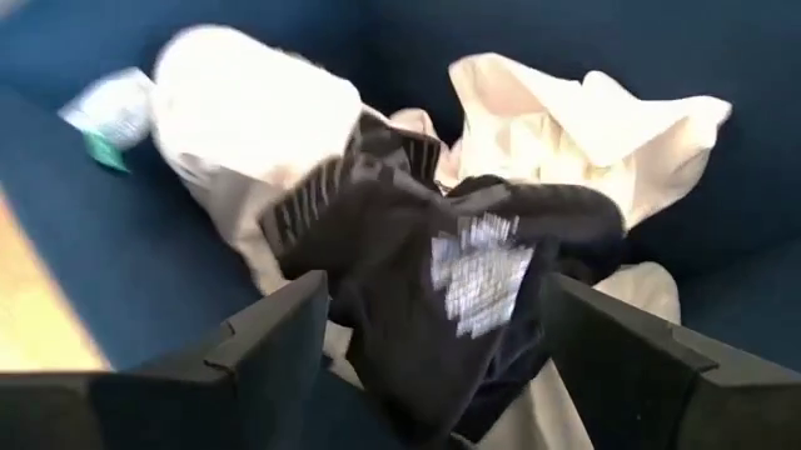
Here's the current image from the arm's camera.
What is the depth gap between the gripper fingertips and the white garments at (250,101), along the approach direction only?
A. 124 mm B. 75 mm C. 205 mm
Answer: A
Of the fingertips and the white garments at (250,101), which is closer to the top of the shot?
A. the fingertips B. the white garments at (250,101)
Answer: B
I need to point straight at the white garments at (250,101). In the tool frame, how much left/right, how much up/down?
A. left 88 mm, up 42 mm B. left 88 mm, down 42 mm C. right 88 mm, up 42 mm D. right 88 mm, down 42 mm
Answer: A
